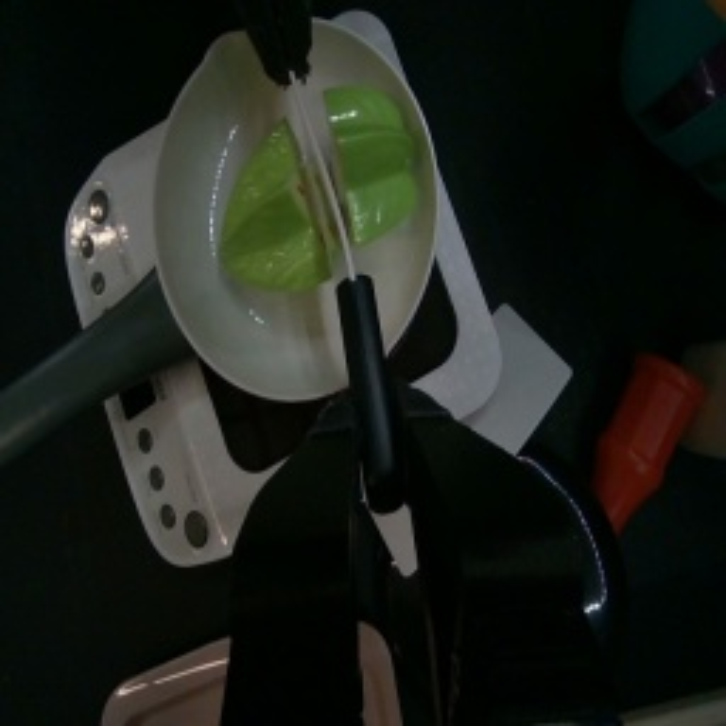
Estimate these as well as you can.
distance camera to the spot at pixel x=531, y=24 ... 22.6 centimetres
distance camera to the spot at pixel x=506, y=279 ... 22.0 centimetres
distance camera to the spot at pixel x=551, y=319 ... 21.8 centimetres
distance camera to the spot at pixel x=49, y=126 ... 25.2 centimetres
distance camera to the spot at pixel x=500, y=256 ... 22.0 centimetres
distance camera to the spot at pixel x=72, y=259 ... 21.8 centimetres
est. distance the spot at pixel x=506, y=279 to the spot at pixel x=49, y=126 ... 26.2 centimetres
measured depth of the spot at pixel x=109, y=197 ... 20.9 centimetres
